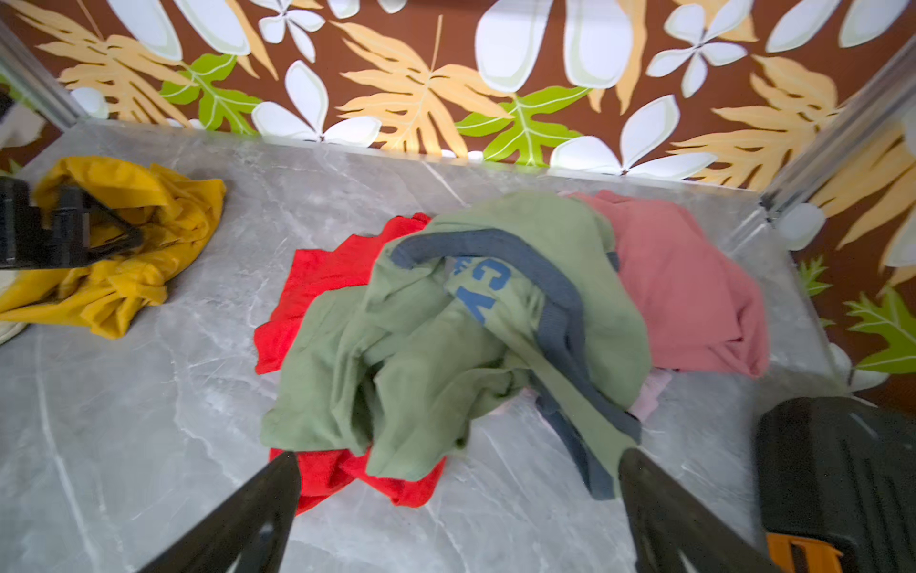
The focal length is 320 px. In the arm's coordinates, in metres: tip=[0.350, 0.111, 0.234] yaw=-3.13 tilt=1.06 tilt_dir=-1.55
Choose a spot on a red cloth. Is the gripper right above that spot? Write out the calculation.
Red cloth: at (322, 271)
Going straight down, the gripper lands at: (456, 499)
Offset right in the picture ≈ -0.149 m
Offset up in the picture ≈ 0.203 m
Picture right, in the arm's axes = (cos(yaw), sin(yaw)) = (cos(-3.13), sin(-3.13)) = (-1.000, -0.012)
Picture up, in the arm's axes = (-sin(yaw), cos(yaw)) = (0.012, -1.000)
Move = offset right × picture right + offset up × picture up = -0.149 × (-1.000, -0.012) + 0.203 × (0.012, -1.000) = (0.151, -0.201) m
Goal = tip + move = (0.350, 0.111) + (0.151, -0.201) = (0.501, -0.090) m
Distance to move = √(0.151² + (-0.201)²) = 0.251 m
Lined up (within 0.02 m)? 0.251 ≥ 0.02, so no
